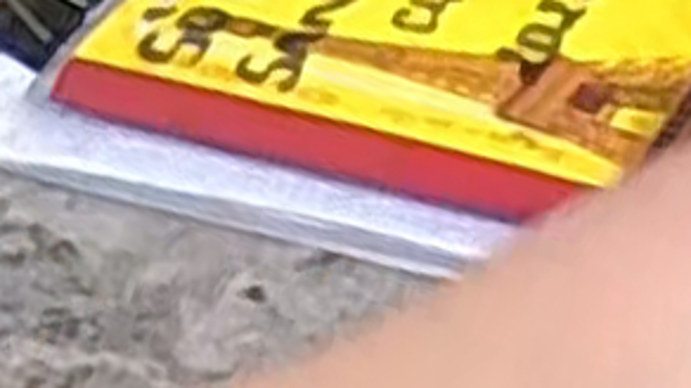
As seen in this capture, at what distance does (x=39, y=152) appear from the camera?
56.4cm

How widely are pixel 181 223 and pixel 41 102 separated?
80mm

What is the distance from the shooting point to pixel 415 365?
0.791ft

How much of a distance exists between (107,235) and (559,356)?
1.023 feet

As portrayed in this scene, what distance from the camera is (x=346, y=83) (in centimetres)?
54.8

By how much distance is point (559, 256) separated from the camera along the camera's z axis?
25.0 centimetres

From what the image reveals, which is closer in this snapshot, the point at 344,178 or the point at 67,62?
the point at 344,178

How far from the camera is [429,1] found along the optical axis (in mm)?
580

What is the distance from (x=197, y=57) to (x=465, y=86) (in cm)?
8.9

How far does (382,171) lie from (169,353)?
8.8cm

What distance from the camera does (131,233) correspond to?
20.91 inches

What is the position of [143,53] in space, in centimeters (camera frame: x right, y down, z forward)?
(-6.6, -4.6, 57.5)

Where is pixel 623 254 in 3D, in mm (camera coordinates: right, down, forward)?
(40, 9, 247)

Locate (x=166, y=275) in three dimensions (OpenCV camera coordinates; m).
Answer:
(-0.052, 0.024, 0.512)

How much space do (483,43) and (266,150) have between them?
0.261 feet

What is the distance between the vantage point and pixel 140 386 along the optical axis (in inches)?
18.81

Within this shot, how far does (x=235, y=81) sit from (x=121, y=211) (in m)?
0.057

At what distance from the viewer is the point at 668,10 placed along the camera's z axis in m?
0.562

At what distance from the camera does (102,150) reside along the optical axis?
0.559 m
